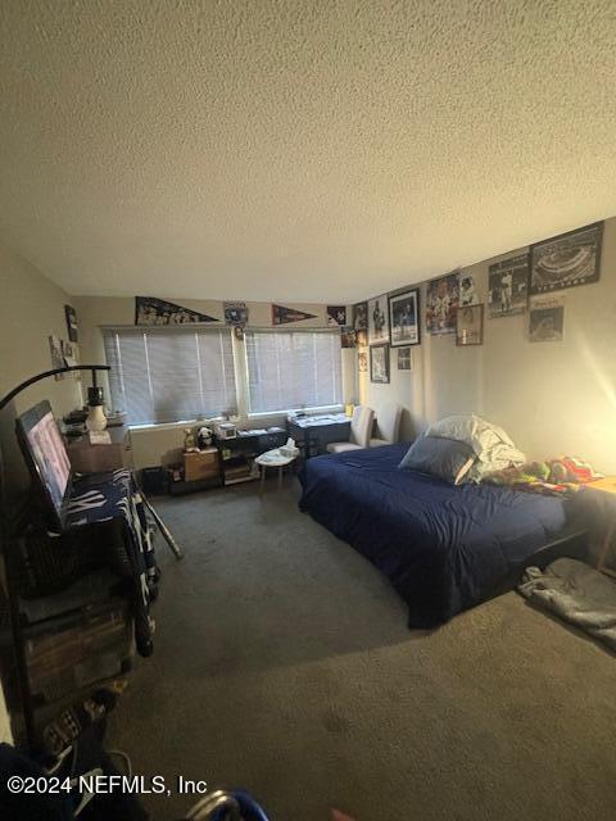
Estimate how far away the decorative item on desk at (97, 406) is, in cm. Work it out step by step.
Edges: (96, 385), (96, 432)
Physical size ≈ 30.1 cm
Size in the image = 432 - 385 = 47 px
Focal length ≈ 330 px
Distance from the camera = focal length · physical size / size in the image = 330 · 30.1 / 47 = 211.3 cm
